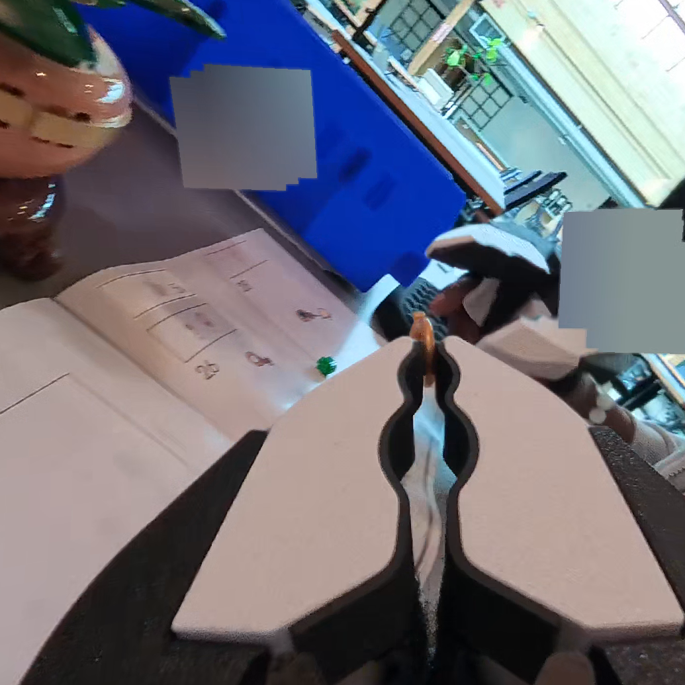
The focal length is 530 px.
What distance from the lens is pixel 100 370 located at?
19.4cm

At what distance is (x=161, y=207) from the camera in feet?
1.02

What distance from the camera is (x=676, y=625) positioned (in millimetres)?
56

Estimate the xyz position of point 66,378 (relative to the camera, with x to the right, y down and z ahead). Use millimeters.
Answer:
(-83, 13, 183)

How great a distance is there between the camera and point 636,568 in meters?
0.06

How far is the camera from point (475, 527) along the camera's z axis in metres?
0.07

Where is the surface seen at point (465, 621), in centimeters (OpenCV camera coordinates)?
(1.8, 4.0, 7.1)

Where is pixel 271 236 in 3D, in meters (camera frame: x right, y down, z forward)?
(-0.044, -0.071, 0.385)

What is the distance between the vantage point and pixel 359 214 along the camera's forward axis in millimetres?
378

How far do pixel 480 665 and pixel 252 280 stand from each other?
22.6 cm

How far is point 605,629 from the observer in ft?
0.19

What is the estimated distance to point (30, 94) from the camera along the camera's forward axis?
0.16 metres

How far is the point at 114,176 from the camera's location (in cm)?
30.0
